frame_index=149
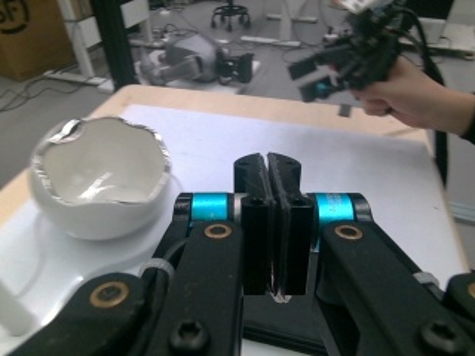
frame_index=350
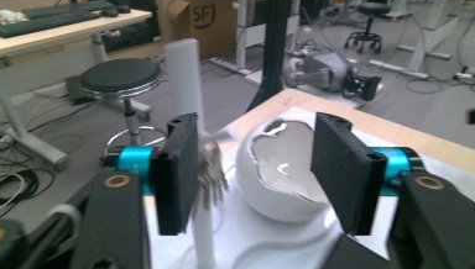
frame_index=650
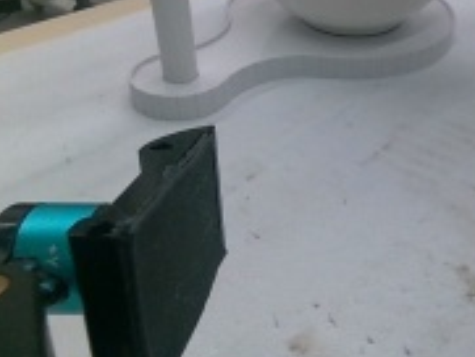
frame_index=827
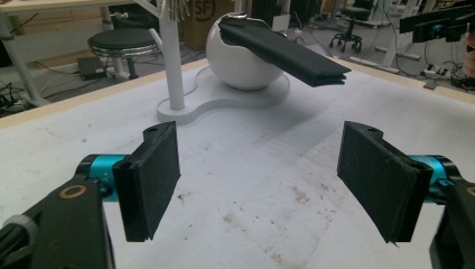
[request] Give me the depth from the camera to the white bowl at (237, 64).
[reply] 0.35 m
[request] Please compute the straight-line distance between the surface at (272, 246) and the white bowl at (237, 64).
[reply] 0.25 m
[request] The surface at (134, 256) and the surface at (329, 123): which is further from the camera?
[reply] the surface at (329, 123)
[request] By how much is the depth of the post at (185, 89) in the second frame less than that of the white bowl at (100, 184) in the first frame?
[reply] 0.19 m
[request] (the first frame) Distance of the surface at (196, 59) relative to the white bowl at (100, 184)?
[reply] 1.66 m
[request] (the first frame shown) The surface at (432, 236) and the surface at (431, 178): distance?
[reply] 0.11 m
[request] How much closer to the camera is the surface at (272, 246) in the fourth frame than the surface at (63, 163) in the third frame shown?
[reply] 0.11 m
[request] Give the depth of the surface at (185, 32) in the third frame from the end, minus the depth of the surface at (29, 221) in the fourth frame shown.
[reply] 2.38 m
